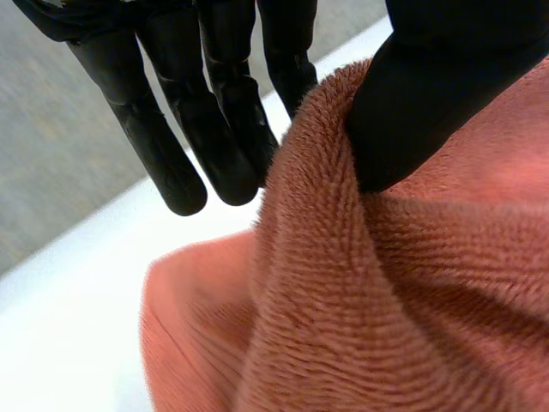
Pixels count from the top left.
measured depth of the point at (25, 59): 473 millimeters
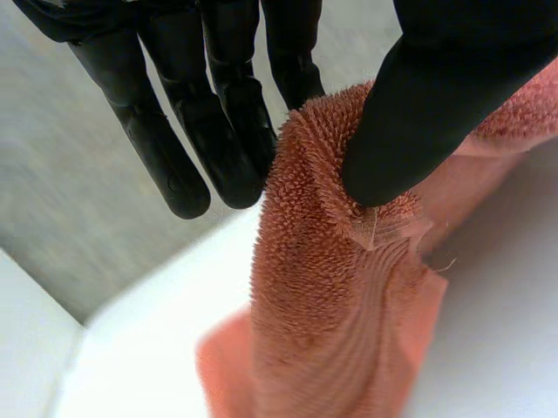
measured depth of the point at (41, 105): 557 millimeters
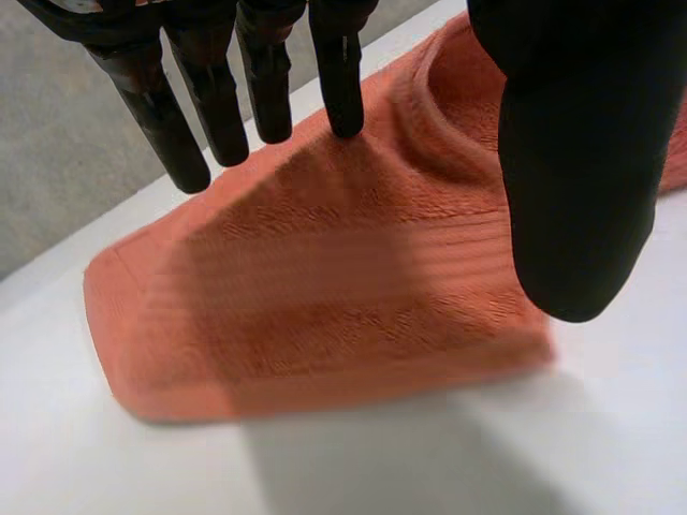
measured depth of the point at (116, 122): 539 millimeters
